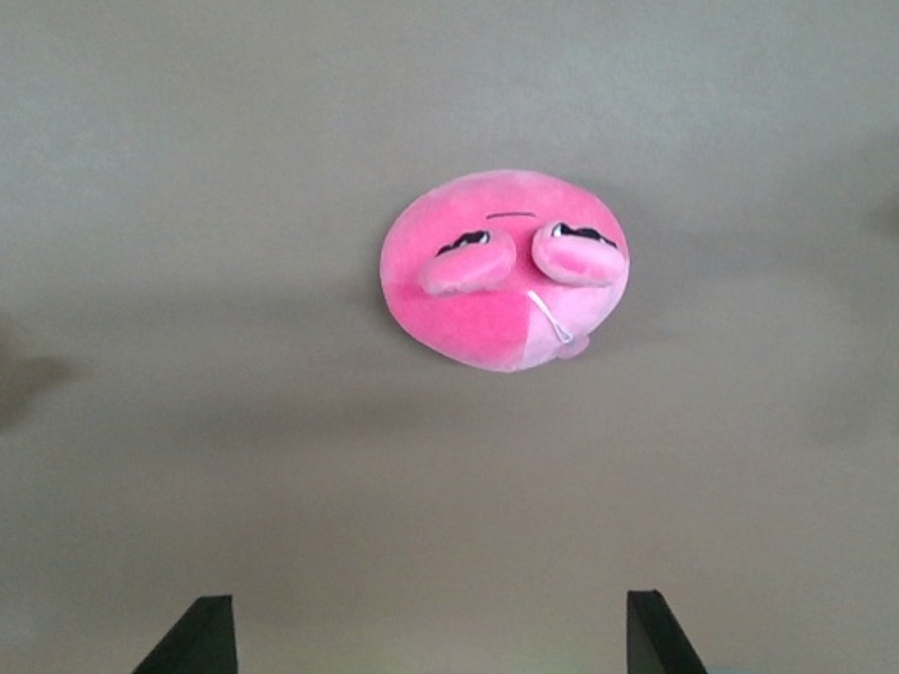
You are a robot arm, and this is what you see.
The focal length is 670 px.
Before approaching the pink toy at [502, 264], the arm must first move 3.0 cm right and 9.0 cm up.
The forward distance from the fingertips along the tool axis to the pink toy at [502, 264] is 24.6 cm.
